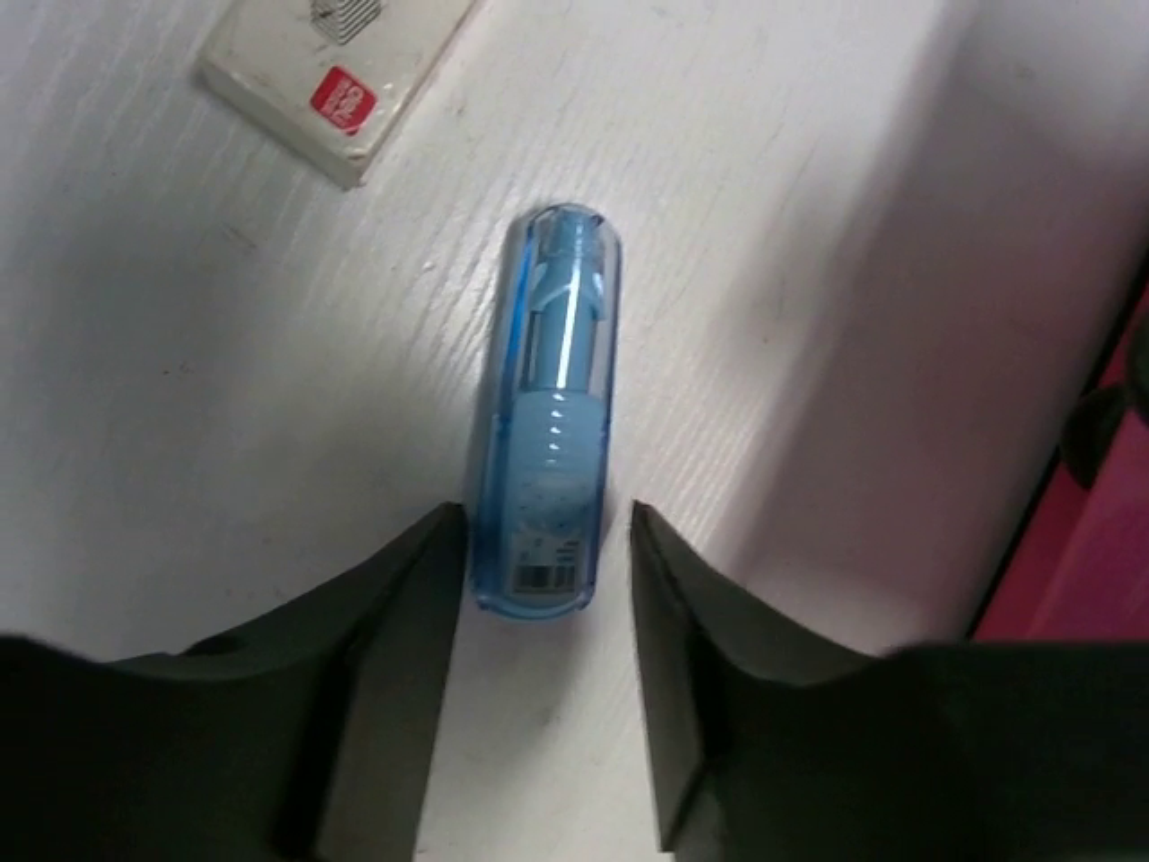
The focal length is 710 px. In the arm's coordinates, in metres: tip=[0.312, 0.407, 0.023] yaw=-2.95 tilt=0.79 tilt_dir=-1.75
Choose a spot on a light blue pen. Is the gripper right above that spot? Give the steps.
Light blue pen: at (544, 474)
Where the gripper would land: (545, 519)
Gap right in the image ≈ -0.003 m
Gap up in the image ≈ 0.011 m
Image right, in the arm's axes = (cos(yaw), sin(yaw)) = (cos(-2.95), sin(-2.95)) = (-0.982, -0.190)
Image up, in the arm's axes = (-sin(yaw), cos(yaw)) = (0.190, -0.982)
Move = gap right × image right + gap up × image up = -0.003 × (-0.982, -0.190) + 0.011 × (0.190, -0.982) = (0.005, -0.010) m
Target = tip + move = (0.312, 0.407) + (0.005, -0.010) = (0.317, 0.397) m
Distance to move = √(0.005² + (-0.010)²) = 0.011 m
Lined up (within 0.02 m)? 0.011 < 0.02, so yes
